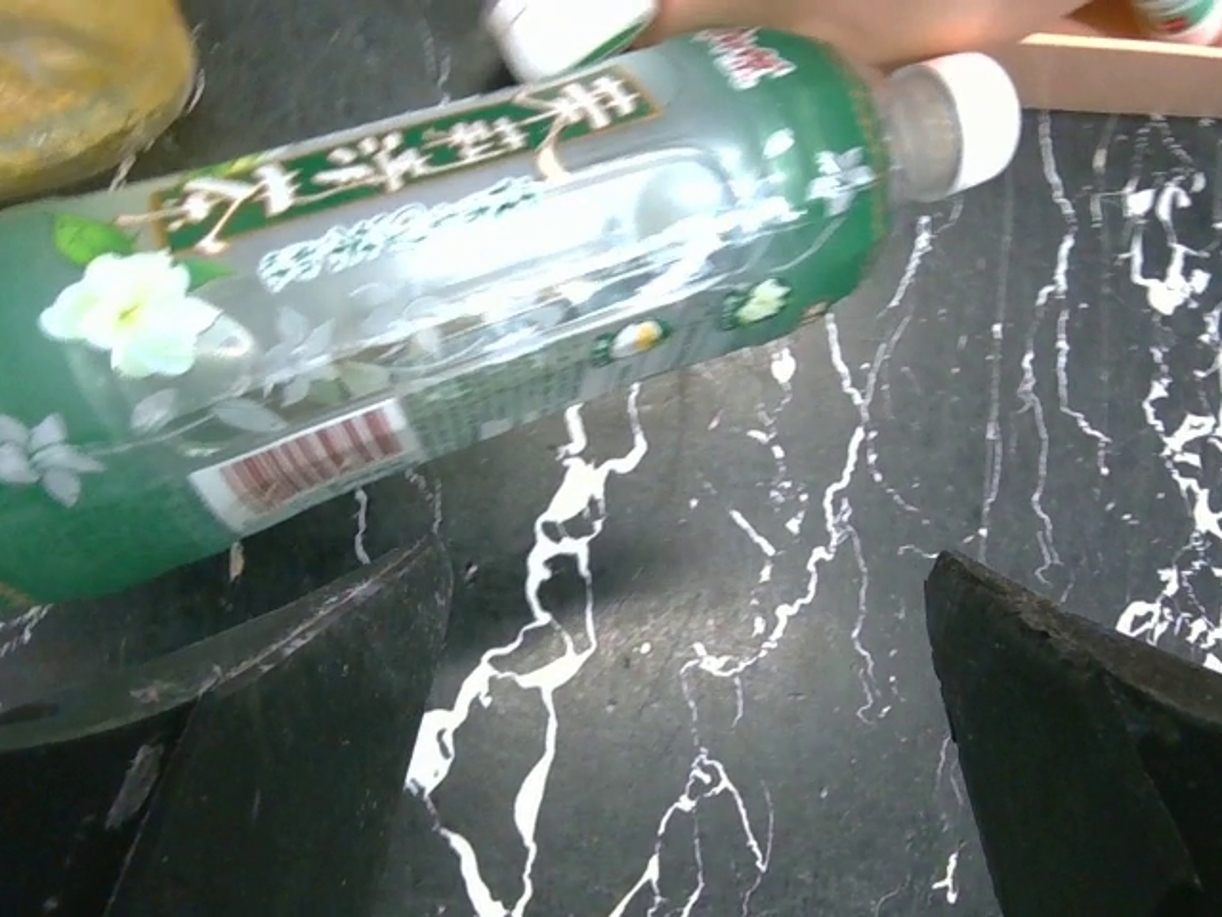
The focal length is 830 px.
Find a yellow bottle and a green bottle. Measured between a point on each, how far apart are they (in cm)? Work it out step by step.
Yellow bottle: at (42, 81), depth ≈ 13.4 cm
Green bottle: at (205, 342), depth ≈ 12.3 cm
Offset across the image ≈ 5.6 cm
Depth offset = 13.4 - 12.3 = 1.1 cm
Straight-line distance = √(offset across the image² + depth offset²) = √(5.6² + 1.1²) = 5.7 cm
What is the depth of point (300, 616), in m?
0.108
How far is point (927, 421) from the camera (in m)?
0.235
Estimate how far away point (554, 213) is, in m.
0.138
